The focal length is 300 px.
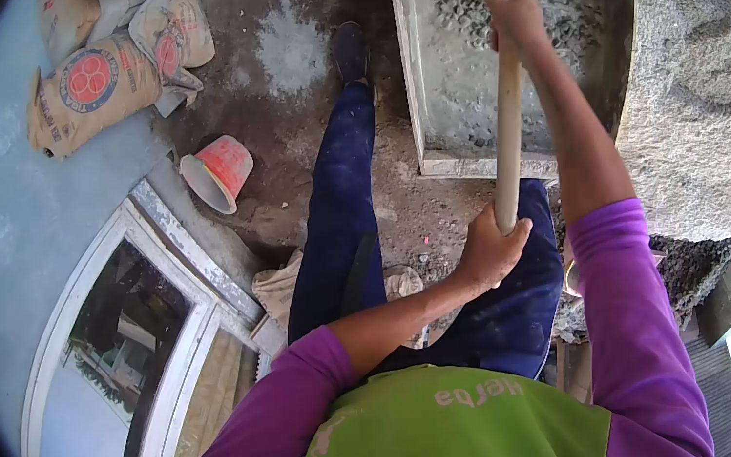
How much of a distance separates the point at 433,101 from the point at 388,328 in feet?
1.847

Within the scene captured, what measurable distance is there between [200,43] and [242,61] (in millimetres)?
181

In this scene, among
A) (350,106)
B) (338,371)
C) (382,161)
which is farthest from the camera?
(382,161)

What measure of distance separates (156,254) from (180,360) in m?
0.459

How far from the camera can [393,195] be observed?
1120mm

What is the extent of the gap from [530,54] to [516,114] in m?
0.086

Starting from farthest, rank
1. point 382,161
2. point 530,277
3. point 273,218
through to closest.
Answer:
point 273,218
point 382,161
point 530,277

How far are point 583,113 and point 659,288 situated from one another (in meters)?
0.200

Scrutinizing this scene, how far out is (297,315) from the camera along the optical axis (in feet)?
1.622

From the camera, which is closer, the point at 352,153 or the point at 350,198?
the point at 350,198

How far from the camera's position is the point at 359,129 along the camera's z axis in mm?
696

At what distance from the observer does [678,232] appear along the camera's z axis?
2.077ft

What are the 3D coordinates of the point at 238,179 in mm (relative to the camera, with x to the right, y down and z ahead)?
(-475, -174, 1034)

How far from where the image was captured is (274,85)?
0.902 meters

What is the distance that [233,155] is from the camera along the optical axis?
985 mm

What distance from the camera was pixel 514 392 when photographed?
0.656 feet

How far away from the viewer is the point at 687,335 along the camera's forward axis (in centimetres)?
92.0

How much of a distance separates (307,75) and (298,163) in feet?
1.153

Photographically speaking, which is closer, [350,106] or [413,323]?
[413,323]

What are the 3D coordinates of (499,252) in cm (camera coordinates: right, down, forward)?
(16.7, 3.1, 34.9)

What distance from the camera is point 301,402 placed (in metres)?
0.275

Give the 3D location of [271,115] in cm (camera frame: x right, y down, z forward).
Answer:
(-35.0, -39.8, 99.0)

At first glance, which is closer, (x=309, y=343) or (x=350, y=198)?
(x=309, y=343)
